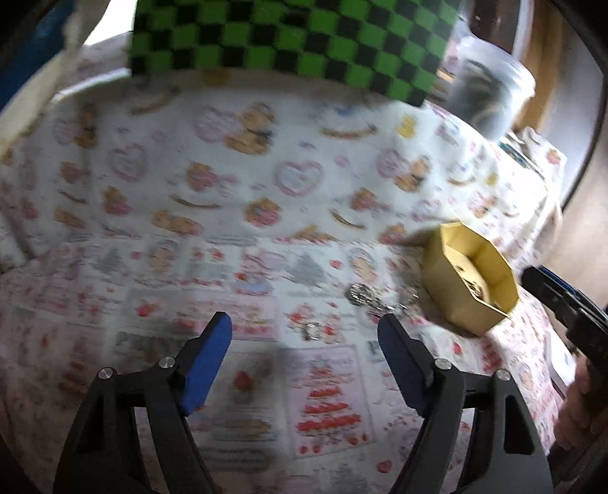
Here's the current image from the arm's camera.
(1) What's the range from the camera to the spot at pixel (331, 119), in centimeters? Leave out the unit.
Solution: 13.2
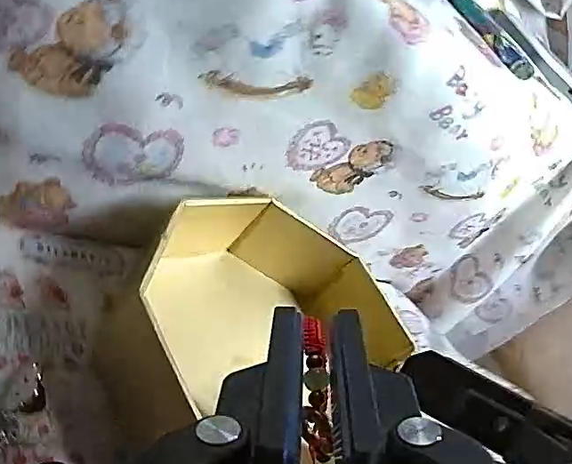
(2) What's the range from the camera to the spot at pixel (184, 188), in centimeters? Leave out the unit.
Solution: 20.5
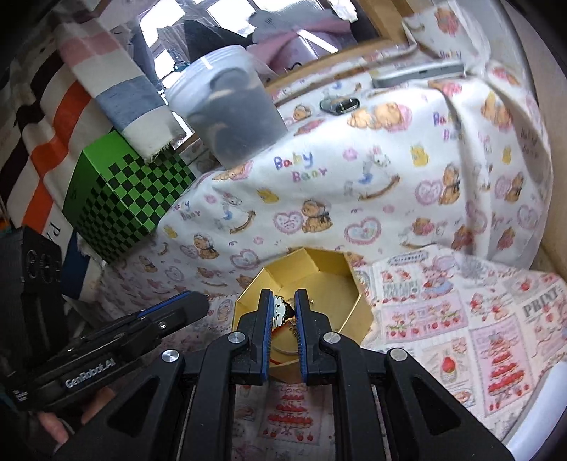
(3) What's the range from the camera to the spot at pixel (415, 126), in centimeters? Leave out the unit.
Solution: 12.1
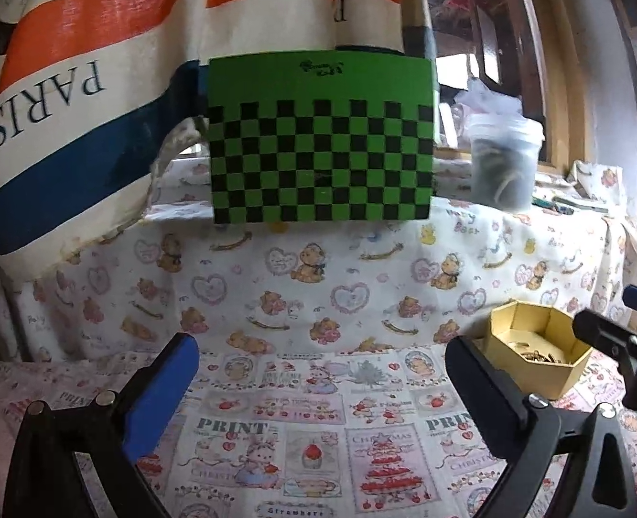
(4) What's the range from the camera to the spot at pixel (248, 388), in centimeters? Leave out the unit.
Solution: 23.1
